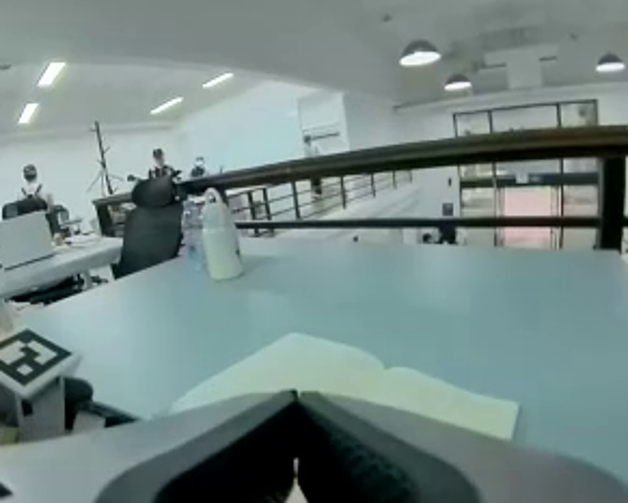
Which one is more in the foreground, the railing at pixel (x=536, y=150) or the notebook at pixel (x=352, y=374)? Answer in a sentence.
Of the railing at pixel (x=536, y=150) and the notebook at pixel (x=352, y=374), the shallower in depth is the notebook.

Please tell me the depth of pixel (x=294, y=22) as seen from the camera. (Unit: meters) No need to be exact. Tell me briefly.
Pixel (x=294, y=22) lies at roughly 3.68 meters from the camera.

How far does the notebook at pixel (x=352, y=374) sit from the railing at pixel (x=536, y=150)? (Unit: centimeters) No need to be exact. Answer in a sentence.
The distance from the railing at pixel (x=536, y=150) to the notebook at pixel (x=352, y=374) is 71 centimeters.

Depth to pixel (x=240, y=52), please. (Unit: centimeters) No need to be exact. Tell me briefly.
Pixel (x=240, y=52) is at a depth of 324 centimeters.

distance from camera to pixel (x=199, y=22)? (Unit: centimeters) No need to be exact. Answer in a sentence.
From the viewpoint of this photo, pixel (x=199, y=22) is 275 centimeters away.

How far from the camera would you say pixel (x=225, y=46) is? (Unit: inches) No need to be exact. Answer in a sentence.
In this image, the depth of pixel (x=225, y=46) is roughly 121 inches.

